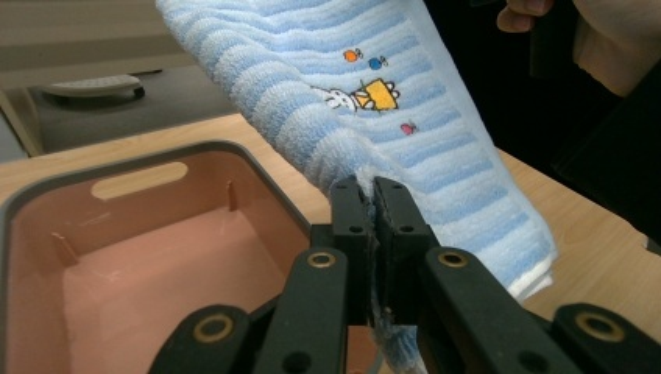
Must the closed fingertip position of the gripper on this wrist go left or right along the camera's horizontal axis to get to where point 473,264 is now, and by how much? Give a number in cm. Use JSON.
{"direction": "right", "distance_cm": 1.9}

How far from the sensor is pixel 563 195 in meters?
0.484

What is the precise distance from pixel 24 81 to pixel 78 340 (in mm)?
1258

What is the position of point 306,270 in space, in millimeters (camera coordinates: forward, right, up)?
(66, -5, -16)

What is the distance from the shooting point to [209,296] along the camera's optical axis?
0.305 meters

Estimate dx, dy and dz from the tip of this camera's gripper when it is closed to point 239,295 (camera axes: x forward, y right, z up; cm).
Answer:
(19.4, -9.3, -9.1)

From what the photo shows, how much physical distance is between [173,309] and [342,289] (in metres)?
0.283

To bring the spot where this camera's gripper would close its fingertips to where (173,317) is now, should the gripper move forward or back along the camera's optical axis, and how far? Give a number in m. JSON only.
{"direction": "forward", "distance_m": 0.173}

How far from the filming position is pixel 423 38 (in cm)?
20.7

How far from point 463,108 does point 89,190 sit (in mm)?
315

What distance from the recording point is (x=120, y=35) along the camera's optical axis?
3.905 ft

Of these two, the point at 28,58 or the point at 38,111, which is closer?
the point at 28,58

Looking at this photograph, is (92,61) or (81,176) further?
(92,61)

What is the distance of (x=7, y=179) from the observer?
397 mm

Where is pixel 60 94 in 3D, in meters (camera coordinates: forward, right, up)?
(1.569, -1.267, 0.436)

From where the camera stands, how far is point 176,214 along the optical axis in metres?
0.360

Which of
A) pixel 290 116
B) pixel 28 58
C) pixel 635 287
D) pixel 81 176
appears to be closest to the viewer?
pixel 290 116

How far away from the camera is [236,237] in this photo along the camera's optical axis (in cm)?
35.9

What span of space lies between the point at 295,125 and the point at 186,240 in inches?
10.77

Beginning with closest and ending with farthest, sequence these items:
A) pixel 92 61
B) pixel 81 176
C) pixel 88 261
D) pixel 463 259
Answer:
pixel 463 259, pixel 81 176, pixel 88 261, pixel 92 61

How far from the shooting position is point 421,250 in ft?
0.254

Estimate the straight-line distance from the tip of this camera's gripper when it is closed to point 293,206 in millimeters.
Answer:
171

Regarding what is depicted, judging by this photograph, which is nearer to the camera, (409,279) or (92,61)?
(409,279)

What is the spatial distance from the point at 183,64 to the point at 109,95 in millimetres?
647

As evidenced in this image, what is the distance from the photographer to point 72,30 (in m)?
1.107

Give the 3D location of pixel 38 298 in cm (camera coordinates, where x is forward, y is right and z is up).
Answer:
(24.4, -21.3, -8.1)
